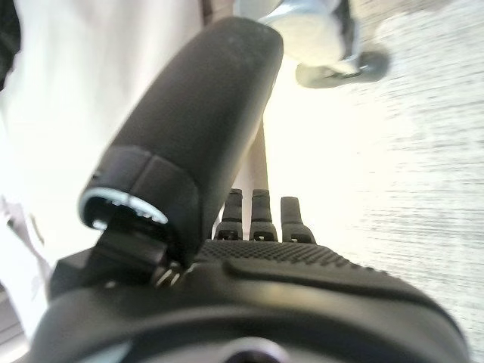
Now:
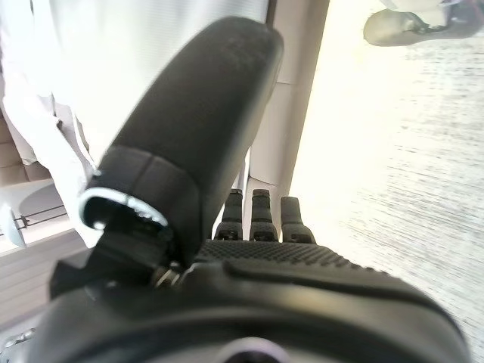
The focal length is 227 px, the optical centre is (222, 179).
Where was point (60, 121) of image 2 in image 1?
[13, 217]
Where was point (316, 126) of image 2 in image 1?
[279, 170]
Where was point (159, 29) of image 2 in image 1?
[109, 104]
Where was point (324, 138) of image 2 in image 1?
[289, 178]
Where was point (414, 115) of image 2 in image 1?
[361, 140]
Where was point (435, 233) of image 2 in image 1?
[427, 246]
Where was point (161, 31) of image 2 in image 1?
[111, 105]
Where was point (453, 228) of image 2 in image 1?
[440, 236]
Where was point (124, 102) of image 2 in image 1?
[79, 180]
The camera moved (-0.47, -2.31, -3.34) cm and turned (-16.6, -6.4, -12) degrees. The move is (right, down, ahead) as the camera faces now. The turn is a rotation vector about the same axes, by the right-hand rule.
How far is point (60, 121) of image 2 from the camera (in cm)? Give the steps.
Match in image 1: (13, 217)
Lens distortion: small
With the camera's turn undone = (13, 217) rotated by (16.6, 6.4, 12) degrees = (56, 112)
Shift in y = 112 − 121 = -9 px, too small to triangulate
Depth by eye ≈ 85.7 cm
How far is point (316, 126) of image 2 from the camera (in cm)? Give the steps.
Match in image 1: (279, 170)
Lens distortion: small
With the camera's turn undone = (279, 170) rotated by (16.6, 6.4, 12) degrees = (318, 117)
Shift in y = 117 − 126 = -9 px, too small to triangulate
Depth by eye ≈ 67.3 cm
